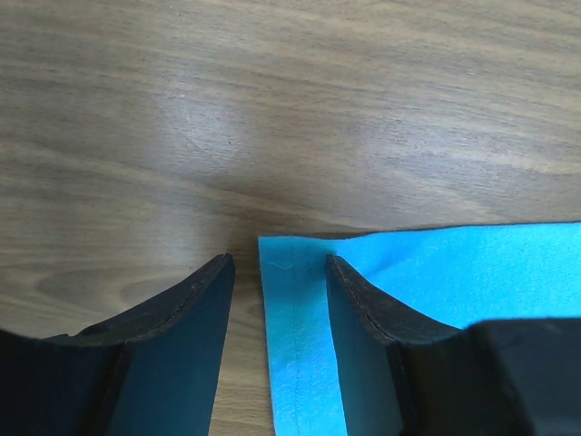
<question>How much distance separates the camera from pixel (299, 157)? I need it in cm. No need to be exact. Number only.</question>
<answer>14</answer>
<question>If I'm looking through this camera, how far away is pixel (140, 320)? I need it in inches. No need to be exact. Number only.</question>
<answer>3</answer>
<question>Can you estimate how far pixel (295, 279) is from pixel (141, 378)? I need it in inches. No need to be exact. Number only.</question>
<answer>4</answer>
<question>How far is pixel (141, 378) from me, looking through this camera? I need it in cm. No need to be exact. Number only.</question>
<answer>6</answer>
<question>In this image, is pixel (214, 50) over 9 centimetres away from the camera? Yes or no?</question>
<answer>yes</answer>
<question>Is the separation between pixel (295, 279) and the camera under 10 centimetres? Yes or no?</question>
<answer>no</answer>
